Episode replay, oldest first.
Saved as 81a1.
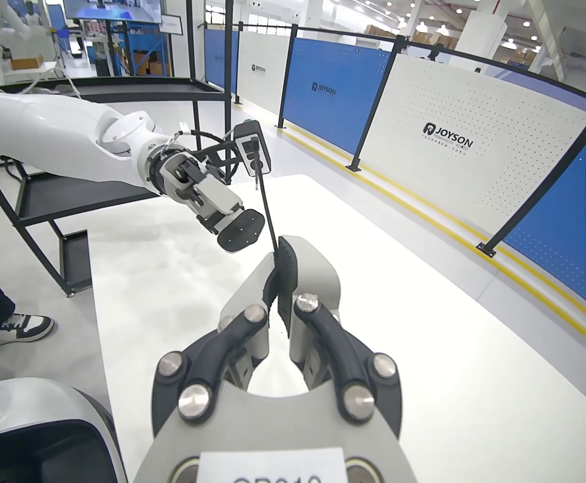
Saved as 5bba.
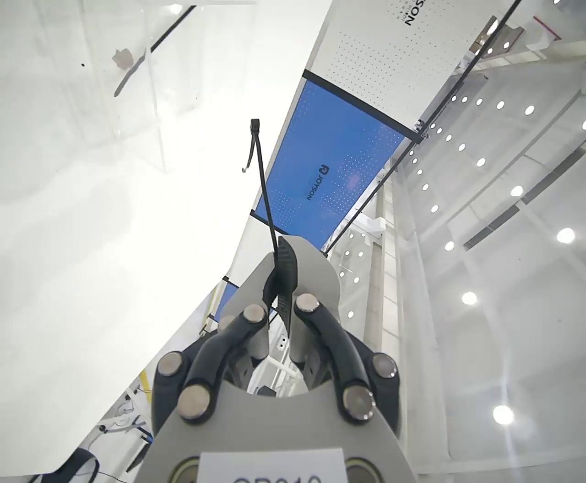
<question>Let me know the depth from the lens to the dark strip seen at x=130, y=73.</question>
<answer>0.13 m.</answer>
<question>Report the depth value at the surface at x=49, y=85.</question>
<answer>0.10 m.</answer>
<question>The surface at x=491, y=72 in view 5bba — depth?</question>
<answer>4.70 m.</answer>
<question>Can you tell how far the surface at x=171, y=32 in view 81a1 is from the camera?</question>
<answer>2.33 m.</answer>
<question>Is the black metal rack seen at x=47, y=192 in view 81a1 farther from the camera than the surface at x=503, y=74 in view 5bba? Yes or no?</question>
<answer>No.</answer>
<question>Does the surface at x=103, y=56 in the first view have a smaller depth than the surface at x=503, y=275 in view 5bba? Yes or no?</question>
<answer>Yes.</answer>
